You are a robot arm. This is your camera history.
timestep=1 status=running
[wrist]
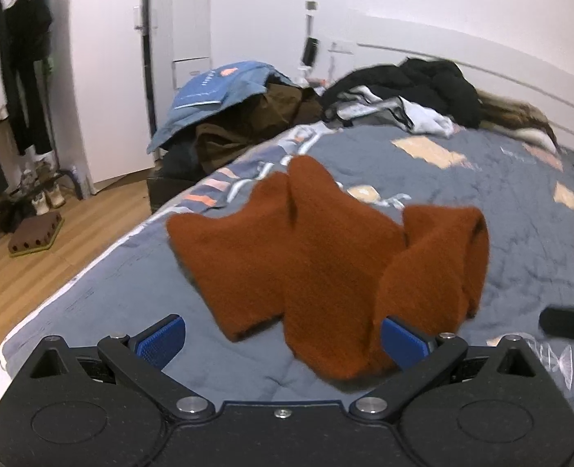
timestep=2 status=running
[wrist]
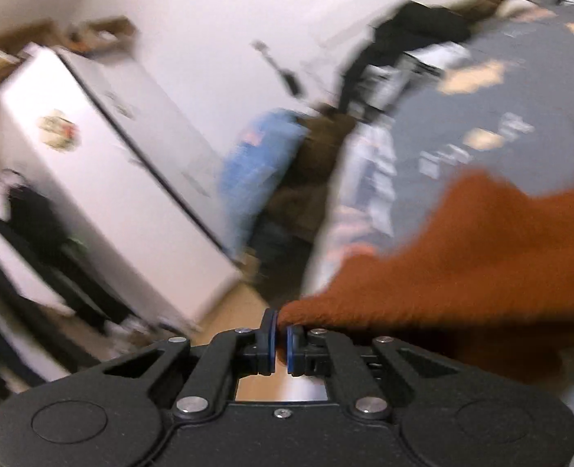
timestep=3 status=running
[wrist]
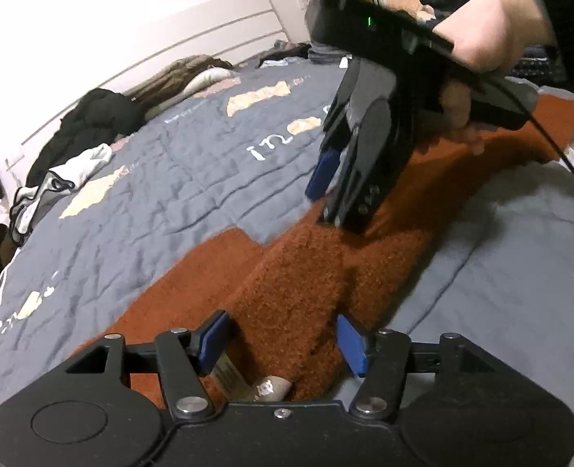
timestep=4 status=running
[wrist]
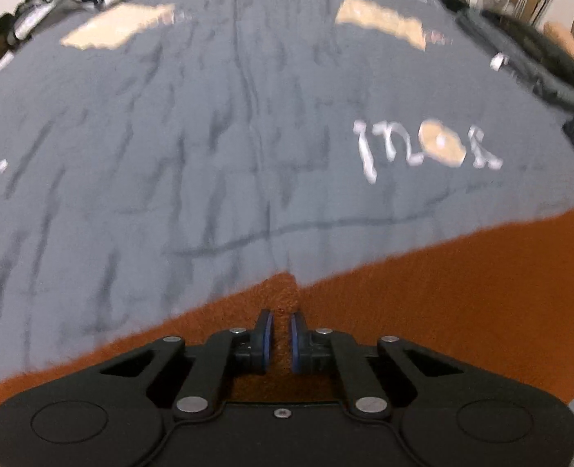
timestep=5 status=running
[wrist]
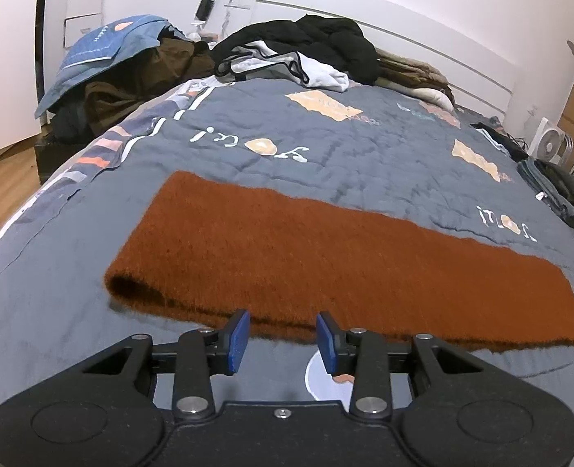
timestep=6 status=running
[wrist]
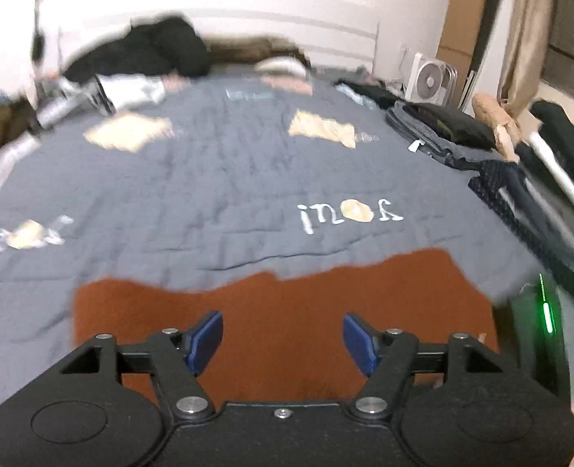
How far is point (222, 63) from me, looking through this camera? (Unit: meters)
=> 1.176 metres
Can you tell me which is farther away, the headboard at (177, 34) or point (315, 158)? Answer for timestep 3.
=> the headboard at (177, 34)
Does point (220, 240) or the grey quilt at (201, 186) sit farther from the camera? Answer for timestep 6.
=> the grey quilt at (201, 186)
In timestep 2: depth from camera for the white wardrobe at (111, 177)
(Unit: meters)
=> 1.318 metres
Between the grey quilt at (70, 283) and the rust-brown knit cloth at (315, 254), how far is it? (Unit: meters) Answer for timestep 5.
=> 0.241 metres
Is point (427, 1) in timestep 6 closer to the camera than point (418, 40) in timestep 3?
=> no
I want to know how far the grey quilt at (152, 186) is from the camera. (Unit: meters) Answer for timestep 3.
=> 0.507 metres
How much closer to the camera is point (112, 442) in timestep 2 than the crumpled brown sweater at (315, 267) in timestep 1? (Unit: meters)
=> 0.234 metres
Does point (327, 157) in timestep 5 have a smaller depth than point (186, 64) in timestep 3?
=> yes
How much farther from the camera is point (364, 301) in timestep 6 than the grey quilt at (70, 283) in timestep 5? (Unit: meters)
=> 0.106 metres
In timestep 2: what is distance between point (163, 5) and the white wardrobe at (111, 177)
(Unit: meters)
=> 1.346 metres
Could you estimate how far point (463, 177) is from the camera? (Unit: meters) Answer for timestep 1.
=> 0.633 metres
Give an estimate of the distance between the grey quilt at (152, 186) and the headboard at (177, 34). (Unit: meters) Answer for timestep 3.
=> 1.407 metres
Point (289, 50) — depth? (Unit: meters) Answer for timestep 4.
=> 0.351 metres
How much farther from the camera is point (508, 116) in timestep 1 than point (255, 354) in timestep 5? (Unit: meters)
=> 0.864 metres
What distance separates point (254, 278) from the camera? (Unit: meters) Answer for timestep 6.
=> 0.340 metres
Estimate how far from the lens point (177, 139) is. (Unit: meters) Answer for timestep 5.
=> 0.463 metres
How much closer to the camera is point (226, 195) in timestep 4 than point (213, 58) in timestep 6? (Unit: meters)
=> 0.925 metres
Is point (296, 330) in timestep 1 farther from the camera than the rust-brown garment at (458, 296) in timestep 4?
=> yes
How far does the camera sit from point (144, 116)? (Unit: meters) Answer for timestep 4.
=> 0.257 metres
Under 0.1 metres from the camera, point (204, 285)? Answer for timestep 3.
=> no
